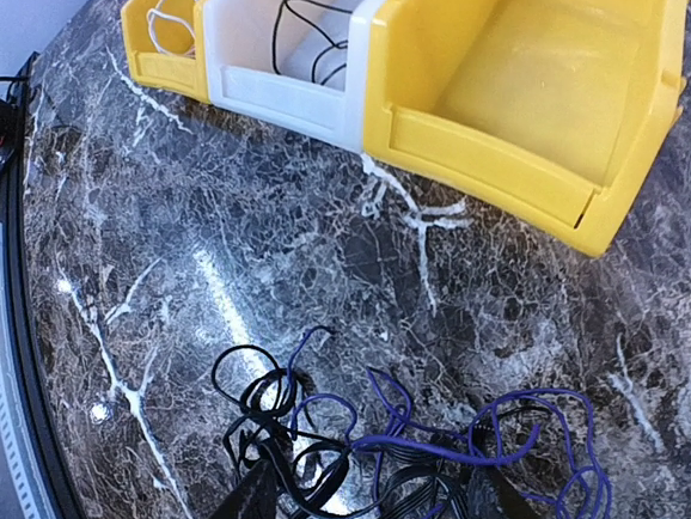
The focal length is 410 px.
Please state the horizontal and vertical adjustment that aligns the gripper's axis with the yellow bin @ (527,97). 8.5 centimeters to the right, 8.8 centimeters up
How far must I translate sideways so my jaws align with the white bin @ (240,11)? 8.1 centimeters to the left
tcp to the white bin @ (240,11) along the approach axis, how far 19.2 centimeters
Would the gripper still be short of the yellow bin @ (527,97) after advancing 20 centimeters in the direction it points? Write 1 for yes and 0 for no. 0
